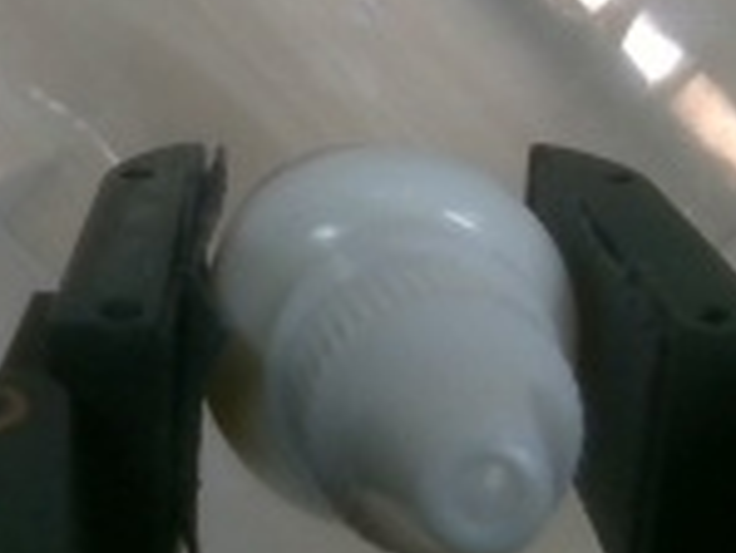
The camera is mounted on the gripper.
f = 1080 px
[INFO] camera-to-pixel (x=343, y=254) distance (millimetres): 83
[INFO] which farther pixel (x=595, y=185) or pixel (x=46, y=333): pixel (x=595, y=185)
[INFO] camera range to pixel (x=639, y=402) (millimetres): 81
